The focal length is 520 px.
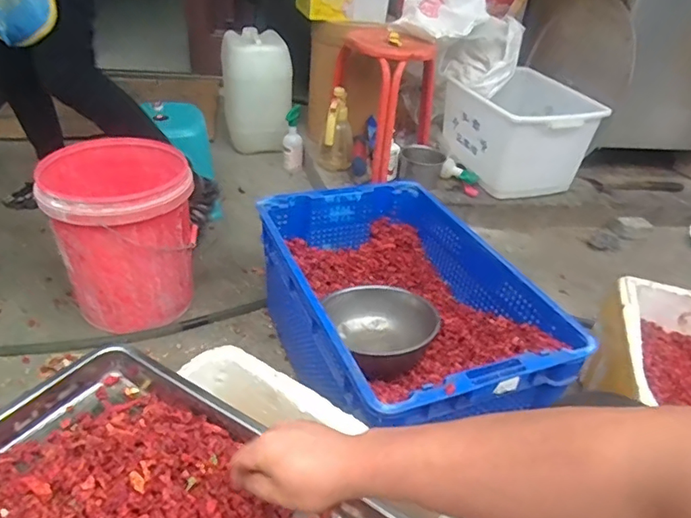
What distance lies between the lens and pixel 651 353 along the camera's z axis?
1075mm

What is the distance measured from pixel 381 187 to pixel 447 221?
196 millimetres

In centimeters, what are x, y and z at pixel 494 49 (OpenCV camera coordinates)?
(55.2, -77.7, 191.9)

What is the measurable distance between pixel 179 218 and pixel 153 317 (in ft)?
0.835

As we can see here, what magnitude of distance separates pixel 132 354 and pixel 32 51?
3.118ft

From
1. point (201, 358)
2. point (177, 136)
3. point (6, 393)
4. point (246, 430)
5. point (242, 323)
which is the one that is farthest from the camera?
point (177, 136)

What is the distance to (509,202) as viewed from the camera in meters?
1.862

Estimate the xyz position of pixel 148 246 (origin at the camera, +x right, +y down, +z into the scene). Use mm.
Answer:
(-426, -26, 1115)

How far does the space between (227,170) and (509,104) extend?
1156mm

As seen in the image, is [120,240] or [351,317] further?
[351,317]

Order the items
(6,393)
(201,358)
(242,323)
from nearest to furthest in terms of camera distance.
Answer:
(201,358), (6,393), (242,323)

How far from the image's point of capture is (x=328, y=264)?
128.9 centimetres

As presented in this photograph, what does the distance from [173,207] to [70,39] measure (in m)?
0.515

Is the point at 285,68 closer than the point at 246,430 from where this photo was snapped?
No

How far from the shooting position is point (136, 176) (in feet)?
4.283

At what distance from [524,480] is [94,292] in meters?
1.064

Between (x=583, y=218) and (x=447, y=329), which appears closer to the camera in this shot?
(x=447, y=329)

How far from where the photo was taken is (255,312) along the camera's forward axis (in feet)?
4.346

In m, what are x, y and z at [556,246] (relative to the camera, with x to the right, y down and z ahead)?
(0.729, -0.042, 1.788)

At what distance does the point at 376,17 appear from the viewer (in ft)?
6.086

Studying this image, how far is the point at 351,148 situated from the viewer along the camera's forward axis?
1.902m

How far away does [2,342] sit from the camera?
118.8cm

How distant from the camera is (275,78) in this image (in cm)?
190.1
